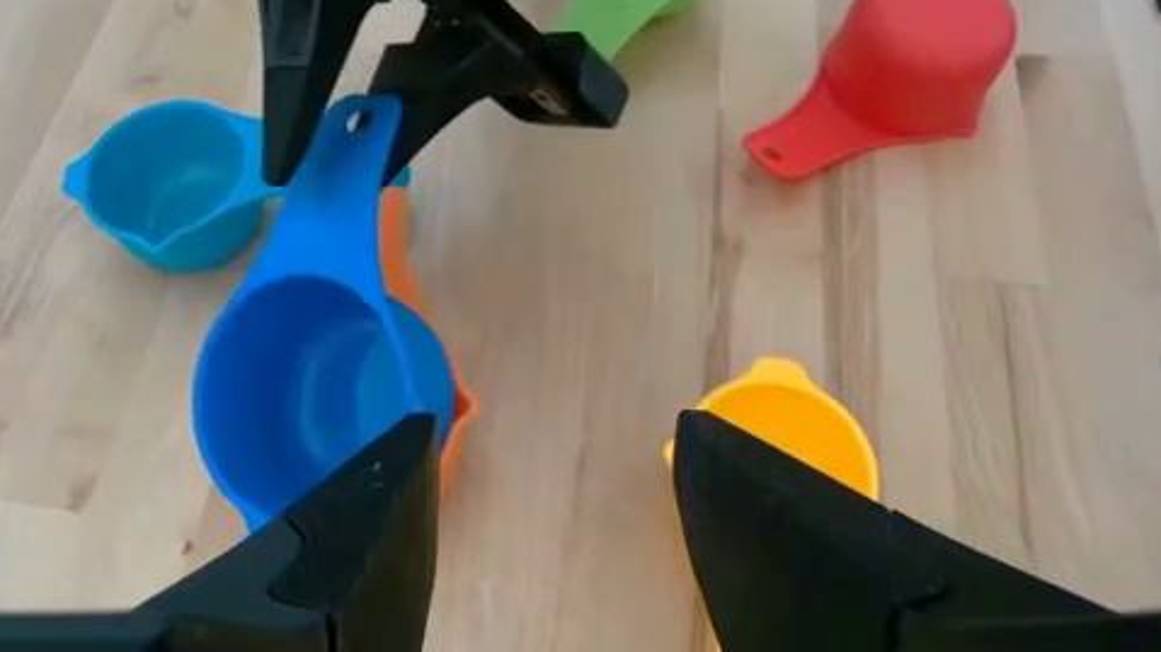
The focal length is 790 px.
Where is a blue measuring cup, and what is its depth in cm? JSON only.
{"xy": [166, 182], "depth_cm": 36.0}
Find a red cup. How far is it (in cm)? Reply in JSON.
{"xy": [919, 54], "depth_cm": 33.7}
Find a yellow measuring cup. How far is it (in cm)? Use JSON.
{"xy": [774, 401], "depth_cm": 28.3}
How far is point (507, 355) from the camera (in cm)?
32.8
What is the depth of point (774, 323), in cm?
32.8
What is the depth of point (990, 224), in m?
0.344
